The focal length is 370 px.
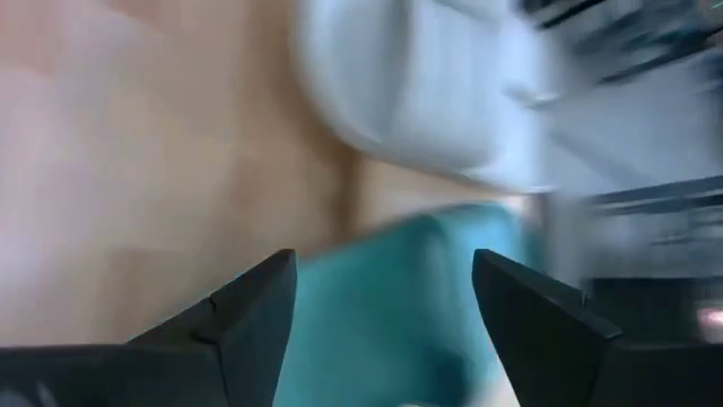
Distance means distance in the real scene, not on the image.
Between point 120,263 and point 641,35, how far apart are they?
3728mm

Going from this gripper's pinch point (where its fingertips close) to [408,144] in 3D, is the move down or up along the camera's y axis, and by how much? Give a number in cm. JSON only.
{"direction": "up", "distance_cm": 5.2}

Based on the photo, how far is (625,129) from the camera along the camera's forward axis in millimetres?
3199

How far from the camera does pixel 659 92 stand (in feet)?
12.415

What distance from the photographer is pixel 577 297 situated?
0.253ft

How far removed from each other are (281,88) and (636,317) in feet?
8.417

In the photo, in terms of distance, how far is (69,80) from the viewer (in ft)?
0.610

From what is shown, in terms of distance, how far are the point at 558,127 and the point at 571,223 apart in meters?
0.653

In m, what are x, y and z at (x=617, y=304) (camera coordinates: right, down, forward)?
(1.543, 0.624, 2.182)

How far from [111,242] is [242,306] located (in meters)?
0.155

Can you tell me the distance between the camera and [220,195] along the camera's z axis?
0.222 meters

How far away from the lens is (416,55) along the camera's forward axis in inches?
8.54

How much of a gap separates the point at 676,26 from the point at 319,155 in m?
3.608

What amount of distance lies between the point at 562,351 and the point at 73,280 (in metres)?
0.203

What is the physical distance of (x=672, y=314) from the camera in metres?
1.978

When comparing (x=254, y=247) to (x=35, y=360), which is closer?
(x=35, y=360)

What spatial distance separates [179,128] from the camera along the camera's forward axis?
214mm

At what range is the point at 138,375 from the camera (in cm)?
3.8

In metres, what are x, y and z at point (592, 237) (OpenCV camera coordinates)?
(1.588, 0.257, 2.492)

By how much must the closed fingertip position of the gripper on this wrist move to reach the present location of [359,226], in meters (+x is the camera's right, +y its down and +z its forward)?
(-0.010, 0.001, 0.172)

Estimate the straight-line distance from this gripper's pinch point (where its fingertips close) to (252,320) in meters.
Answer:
0.052

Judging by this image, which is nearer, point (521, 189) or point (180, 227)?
point (180, 227)

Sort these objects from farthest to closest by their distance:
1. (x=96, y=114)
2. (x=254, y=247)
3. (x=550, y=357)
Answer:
(x=254, y=247) > (x=96, y=114) > (x=550, y=357)

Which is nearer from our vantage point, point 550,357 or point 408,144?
point 550,357

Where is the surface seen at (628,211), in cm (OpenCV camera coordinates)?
(204.2, 8.9, 276.8)

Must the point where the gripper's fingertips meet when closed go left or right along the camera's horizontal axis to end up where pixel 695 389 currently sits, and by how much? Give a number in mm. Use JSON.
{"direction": "right", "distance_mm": 32}

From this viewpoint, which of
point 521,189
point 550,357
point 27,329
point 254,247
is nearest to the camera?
point 550,357
